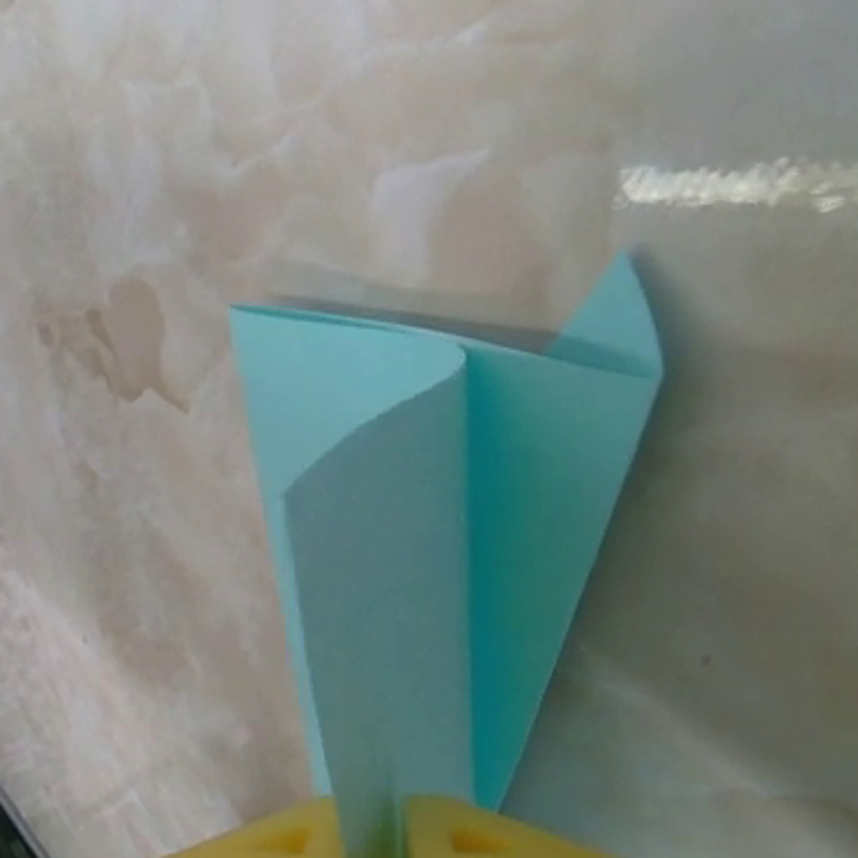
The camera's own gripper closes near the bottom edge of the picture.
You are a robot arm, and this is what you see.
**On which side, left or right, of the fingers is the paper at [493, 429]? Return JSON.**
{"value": "right"}

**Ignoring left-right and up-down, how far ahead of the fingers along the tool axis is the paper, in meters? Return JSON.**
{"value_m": 0.032}

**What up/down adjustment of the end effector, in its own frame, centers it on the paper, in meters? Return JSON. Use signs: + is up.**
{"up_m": 0.033}

